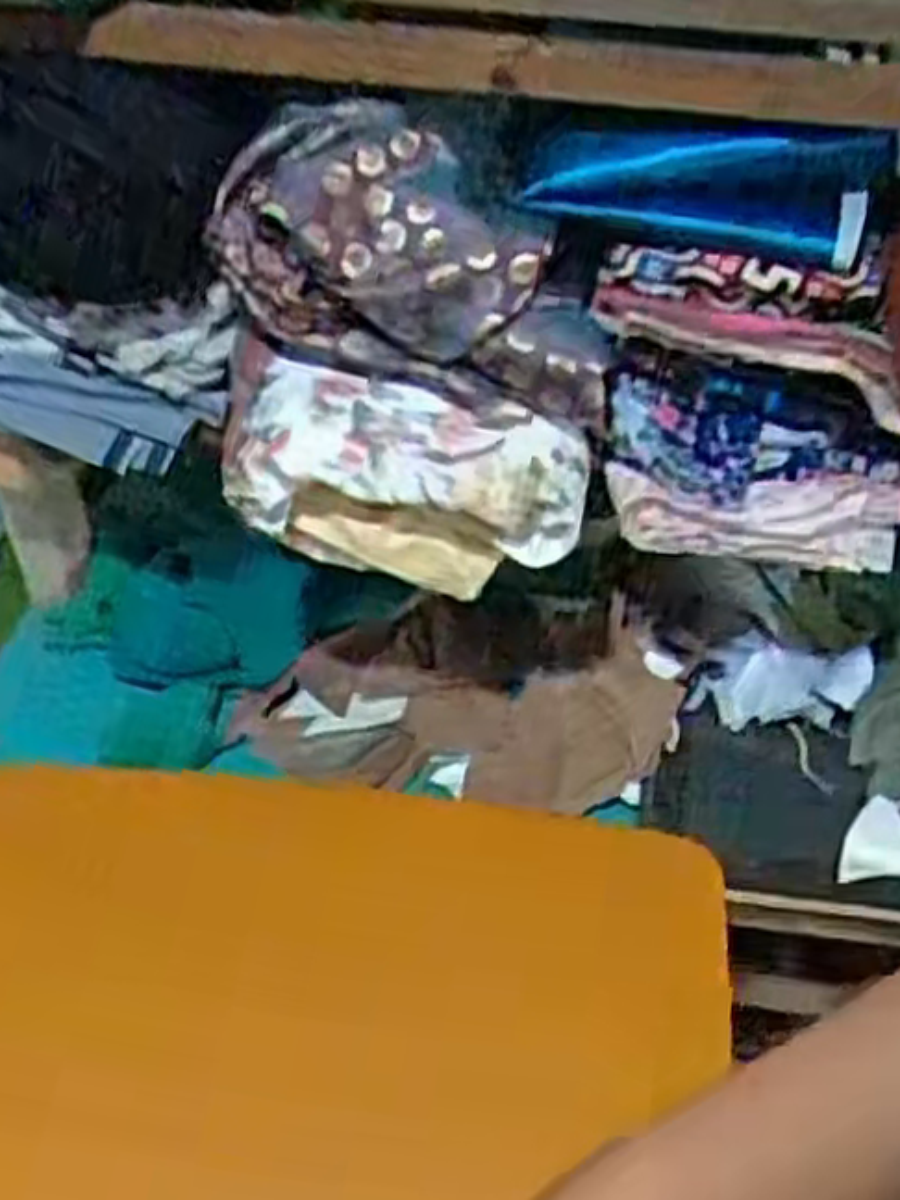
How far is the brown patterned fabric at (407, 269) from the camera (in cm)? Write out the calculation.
Endpoints: (204, 234), (611, 347)
True size ≈ 23.4 cm
Size in pixels = sqrt((611 - 204)^2 + (347 - 234)^2) = 422 px
Focal length ≈ 1340 px
Depth = focal length * true size / size in pixels = 1340 * 23.4 / 422 = 74.3 cm
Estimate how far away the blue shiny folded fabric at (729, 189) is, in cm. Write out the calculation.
Endpoints: (520, 187), (872, 201)
True size ≈ 19.3 cm
Size in pixels = sqrt((872 - 520)^2 + (201 - 187)^2) = 352 px
Depth = focal length * true size / size in pixels = 1340 * 19.3 / 352 = 73.5 cm
